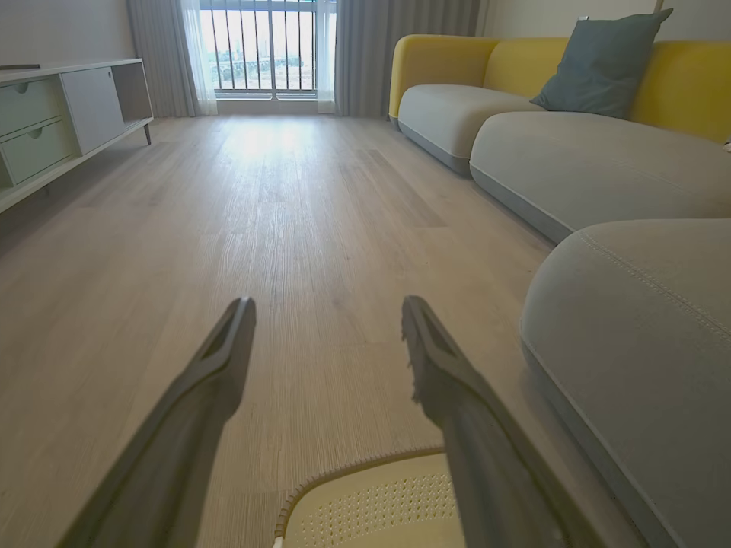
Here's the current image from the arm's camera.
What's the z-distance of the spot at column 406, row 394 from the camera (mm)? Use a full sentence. The distance from the camera to the spot at column 406, row 394 is 716 mm.
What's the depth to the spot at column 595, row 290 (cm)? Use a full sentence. In camera coordinates, the spot at column 595, row 290 has a depth of 55.1 cm.
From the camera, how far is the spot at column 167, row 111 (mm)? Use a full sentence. The spot at column 167, row 111 has a depth from the camera of 3026 mm.
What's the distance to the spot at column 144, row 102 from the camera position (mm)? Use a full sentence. From the lens, the spot at column 144, row 102 is about 2045 mm away.
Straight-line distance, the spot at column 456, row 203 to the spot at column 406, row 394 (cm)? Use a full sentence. The actual distance between the spot at column 456, row 203 and the spot at column 406, row 394 is close to 104.3 cm.
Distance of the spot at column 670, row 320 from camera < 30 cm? No
